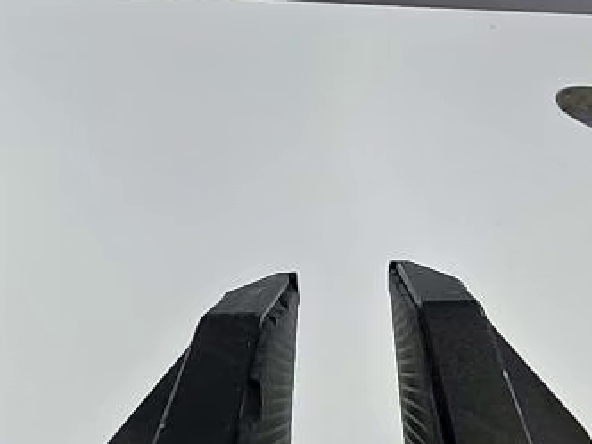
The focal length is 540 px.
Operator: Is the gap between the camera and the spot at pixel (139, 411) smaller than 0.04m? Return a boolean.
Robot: false
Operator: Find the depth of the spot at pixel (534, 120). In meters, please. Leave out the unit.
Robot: 0.314
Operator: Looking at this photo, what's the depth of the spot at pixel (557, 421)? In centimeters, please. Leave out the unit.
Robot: 5.9
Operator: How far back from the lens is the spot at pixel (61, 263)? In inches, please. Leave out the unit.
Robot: 8.1
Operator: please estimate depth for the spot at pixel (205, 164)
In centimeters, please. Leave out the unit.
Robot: 25.7
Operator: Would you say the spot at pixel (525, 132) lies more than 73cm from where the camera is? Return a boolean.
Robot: false
